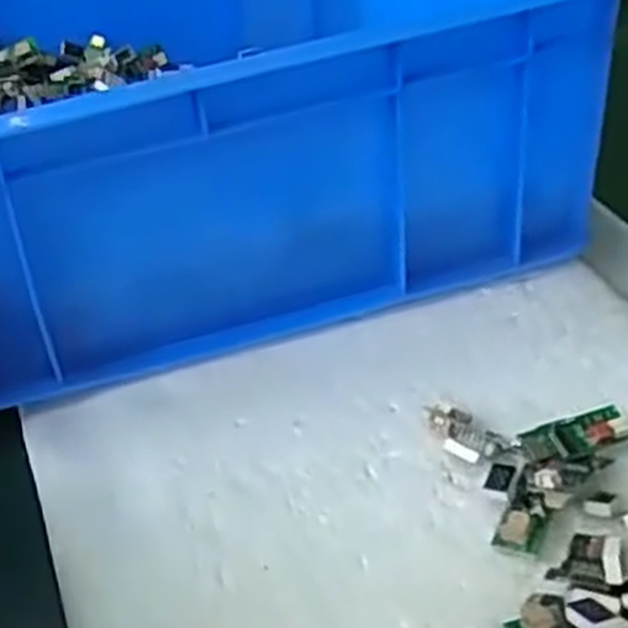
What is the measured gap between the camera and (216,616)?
311 millimetres

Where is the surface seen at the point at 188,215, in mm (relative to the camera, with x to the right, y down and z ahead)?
(-49, -38, 368)

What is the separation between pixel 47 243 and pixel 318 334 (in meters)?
0.120

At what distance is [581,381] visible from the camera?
385mm

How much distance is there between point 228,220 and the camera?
0.377 meters

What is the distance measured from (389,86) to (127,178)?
100 millimetres

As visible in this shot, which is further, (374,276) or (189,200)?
(374,276)

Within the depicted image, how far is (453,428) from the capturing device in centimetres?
35.8

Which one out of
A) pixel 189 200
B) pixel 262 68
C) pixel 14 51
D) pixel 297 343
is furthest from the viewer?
pixel 14 51

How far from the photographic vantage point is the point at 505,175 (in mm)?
399

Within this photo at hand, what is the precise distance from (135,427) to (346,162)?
0.131 m

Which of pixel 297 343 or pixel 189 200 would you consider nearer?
pixel 189 200

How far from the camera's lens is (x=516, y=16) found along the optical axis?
34.5 cm

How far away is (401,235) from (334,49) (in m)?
0.098

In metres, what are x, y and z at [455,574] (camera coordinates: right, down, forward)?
(0.043, 0.082, 0.321)

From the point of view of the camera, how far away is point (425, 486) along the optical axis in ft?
1.143

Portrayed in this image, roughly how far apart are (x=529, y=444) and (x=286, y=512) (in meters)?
0.086

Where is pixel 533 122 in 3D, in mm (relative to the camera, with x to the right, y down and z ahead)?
(84, -75, 388)

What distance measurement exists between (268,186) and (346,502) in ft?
0.394

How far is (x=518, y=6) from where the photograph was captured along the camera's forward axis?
34.3 cm

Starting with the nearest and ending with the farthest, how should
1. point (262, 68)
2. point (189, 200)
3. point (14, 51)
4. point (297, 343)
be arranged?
1. point (262, 68)
2. point (189, 200)
3. point (297, 343)
4. point (14, 51)

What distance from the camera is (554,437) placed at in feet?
1.148
